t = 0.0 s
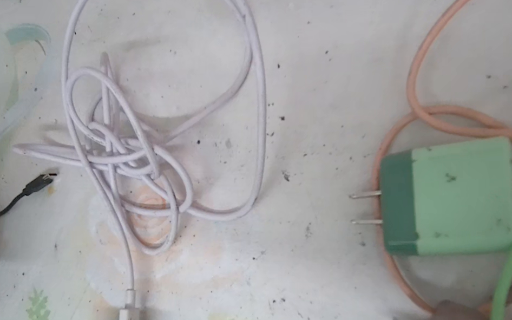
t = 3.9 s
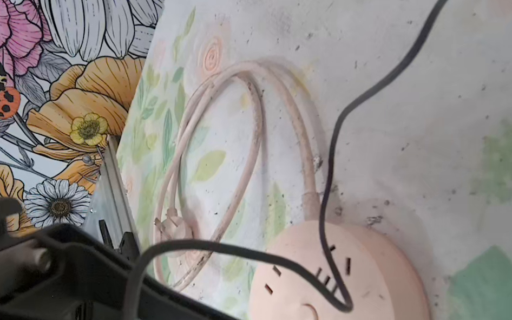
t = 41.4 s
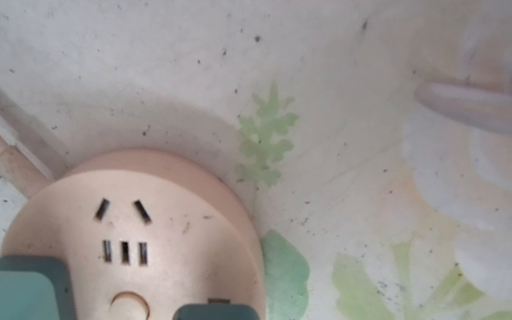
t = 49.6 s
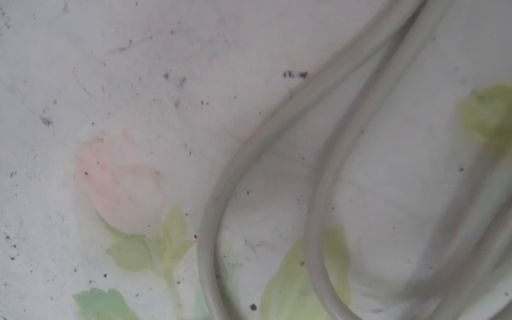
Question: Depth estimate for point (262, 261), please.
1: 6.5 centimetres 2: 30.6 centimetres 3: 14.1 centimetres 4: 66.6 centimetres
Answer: 3

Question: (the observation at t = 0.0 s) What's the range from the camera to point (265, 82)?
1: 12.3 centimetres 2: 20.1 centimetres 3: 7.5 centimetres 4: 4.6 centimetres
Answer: 2

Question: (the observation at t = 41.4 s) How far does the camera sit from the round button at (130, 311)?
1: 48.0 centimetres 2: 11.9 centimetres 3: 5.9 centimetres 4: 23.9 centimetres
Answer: 2

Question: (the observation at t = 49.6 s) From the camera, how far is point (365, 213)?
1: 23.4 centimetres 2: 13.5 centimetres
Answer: 2

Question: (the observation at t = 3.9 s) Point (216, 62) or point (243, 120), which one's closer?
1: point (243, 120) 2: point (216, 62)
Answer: 1

